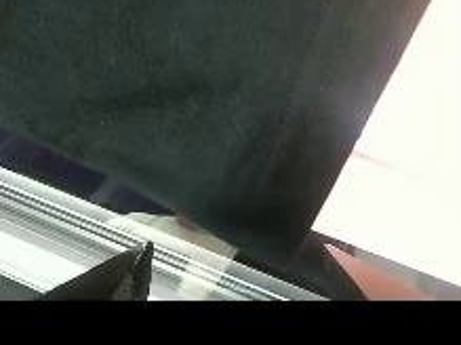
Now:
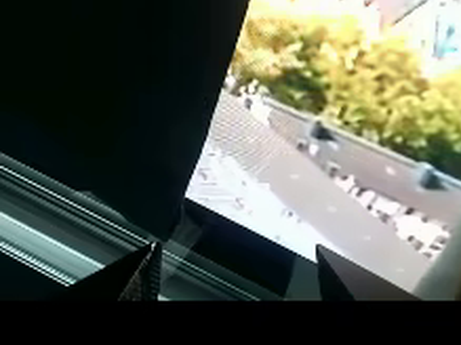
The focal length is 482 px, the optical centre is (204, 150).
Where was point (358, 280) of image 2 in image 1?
on the gripper
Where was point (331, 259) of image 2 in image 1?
on the gripper
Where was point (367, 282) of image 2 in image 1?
on the gripper
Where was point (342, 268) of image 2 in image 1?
on the gripper
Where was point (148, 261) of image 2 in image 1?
on the gripper
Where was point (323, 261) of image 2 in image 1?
on the gripper
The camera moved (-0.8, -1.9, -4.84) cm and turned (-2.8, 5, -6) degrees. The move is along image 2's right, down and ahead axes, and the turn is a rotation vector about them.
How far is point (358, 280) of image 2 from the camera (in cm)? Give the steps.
Match in image 1: it moves with the camera, so can't triangulate
Depth: about 15.1 cm
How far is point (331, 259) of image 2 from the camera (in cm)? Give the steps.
Match in image 1: it moves with the camera, so can't triangulate
Depth: about 17.3 cm
